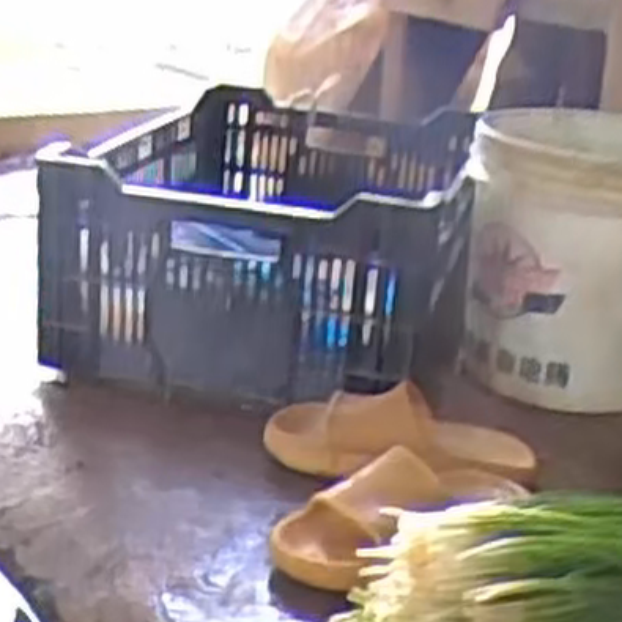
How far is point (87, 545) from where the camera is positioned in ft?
3.276

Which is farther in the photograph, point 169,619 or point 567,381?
point 567,381

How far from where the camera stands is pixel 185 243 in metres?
1.267

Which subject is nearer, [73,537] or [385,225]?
[73,537]

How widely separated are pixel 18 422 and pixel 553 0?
921 mm

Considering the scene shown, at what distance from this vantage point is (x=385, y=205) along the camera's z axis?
1.165 m

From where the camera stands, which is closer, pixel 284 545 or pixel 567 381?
pixel 284 545

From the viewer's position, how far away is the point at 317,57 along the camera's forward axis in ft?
7.227

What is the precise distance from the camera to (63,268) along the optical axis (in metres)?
1.249

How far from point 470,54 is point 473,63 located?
39 mm

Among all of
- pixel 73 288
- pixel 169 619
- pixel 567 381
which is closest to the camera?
pixel 169 619

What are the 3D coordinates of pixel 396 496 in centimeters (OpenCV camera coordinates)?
(7.0, 15.3, 100.0)

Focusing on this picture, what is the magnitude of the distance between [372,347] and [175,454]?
23.1cm

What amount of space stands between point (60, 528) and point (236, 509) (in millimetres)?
161

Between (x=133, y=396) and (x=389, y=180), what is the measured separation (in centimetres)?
75.1

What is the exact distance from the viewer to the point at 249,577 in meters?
0.980

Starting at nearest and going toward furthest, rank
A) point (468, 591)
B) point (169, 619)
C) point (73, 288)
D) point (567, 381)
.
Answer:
point (468, 591)
point (169, 619)
point (73, 288)
point (567, 381)

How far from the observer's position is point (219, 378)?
1290 millimetres

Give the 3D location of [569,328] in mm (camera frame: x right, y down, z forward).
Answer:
(280, 20, 1352)

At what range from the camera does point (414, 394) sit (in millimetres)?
1179

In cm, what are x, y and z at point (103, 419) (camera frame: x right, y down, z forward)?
(-20.2, 10.5, 117.8)

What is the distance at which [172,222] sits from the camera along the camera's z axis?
124.5 cm

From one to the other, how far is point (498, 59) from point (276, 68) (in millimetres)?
525
